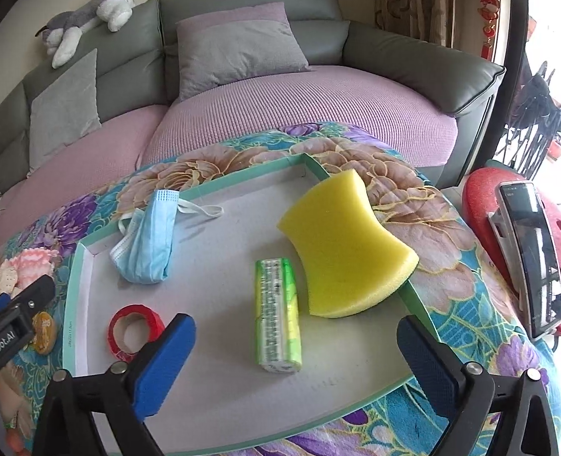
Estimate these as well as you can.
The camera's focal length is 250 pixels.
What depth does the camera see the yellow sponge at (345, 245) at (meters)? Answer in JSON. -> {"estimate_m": 0.149}
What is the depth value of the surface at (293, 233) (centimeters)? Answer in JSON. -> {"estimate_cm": 18.7}
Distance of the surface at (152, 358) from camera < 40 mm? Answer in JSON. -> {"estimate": false}
